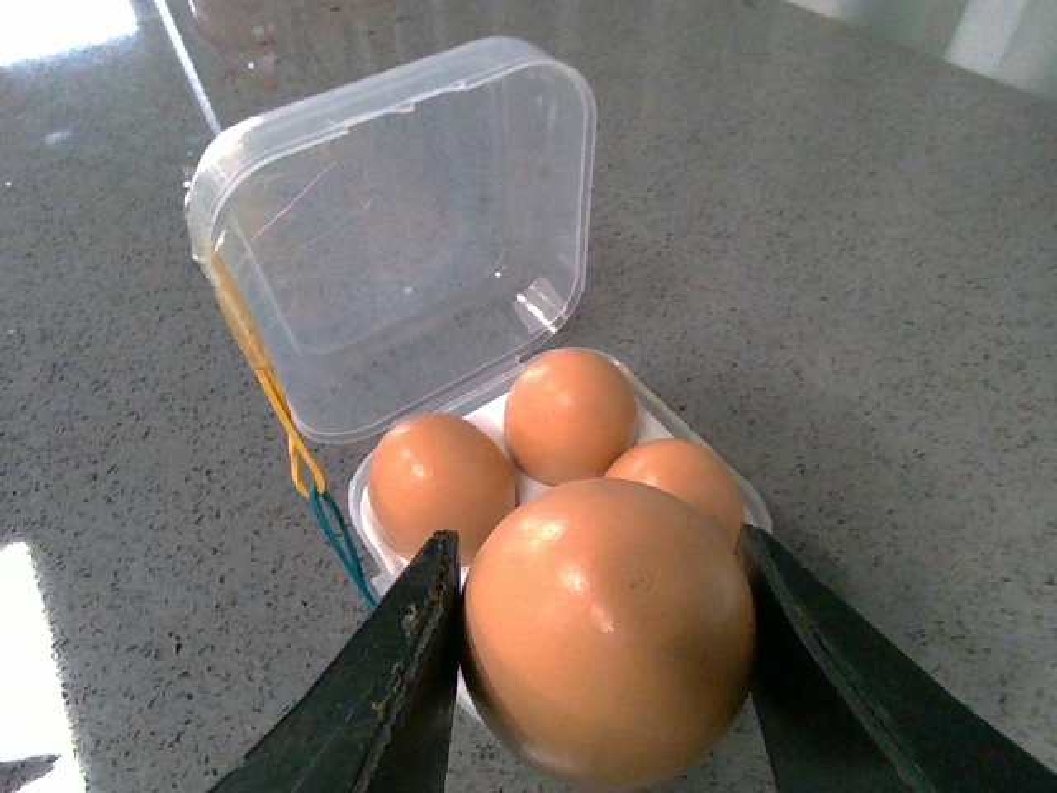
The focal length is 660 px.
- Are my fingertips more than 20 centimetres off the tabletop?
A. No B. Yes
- A
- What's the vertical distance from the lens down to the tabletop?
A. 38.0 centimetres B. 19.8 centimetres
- B
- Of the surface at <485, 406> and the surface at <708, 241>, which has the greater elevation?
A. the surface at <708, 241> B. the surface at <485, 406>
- B
